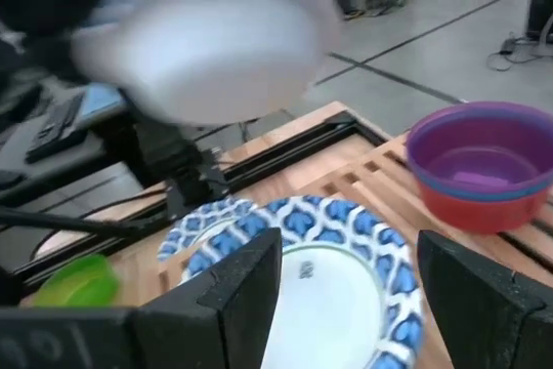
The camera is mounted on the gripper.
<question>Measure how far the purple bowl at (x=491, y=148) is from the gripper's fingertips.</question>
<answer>10.0in</answer>
